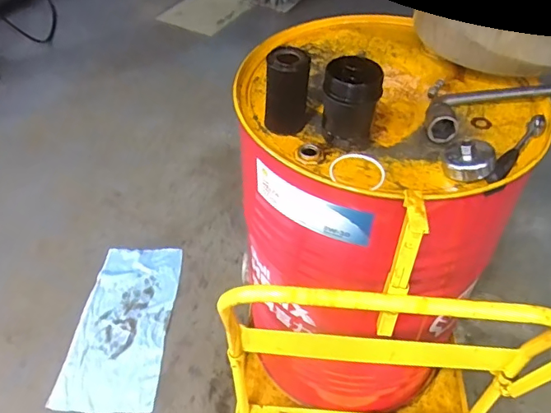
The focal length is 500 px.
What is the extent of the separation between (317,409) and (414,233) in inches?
33.27

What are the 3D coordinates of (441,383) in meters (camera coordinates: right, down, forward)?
(0.464, 0.494, 1.380)

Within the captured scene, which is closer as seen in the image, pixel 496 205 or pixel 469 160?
pixel 469 160

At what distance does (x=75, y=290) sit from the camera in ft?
5.59

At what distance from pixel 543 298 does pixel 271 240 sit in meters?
1.22

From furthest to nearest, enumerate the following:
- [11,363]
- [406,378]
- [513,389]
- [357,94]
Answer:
[11,363], [406,378], [513,389], [357,94]

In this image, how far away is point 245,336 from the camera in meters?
1.02

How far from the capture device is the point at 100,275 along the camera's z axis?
1.74 metres

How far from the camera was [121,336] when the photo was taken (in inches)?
62.60

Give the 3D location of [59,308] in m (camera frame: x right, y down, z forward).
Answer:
(-0.728, 0.343, 1.672)

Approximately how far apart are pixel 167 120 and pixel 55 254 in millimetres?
765

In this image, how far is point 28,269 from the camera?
1.80 metres

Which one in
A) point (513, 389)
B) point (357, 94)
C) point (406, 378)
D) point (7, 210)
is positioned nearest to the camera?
point (357, 94)

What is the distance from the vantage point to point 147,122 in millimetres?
2221

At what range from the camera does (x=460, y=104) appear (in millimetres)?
894

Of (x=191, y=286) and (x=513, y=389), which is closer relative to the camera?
(x=513, y=389)

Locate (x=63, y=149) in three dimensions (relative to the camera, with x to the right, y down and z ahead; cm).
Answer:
(-92.8, -25.1, 217.4)

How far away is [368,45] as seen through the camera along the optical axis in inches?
41.06

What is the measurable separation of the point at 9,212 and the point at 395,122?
171.0 centimetres

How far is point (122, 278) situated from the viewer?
68.18 inches

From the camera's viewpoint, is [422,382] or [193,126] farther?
[193,126]

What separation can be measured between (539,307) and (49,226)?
1719 mm

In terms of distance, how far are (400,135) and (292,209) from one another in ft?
0.73
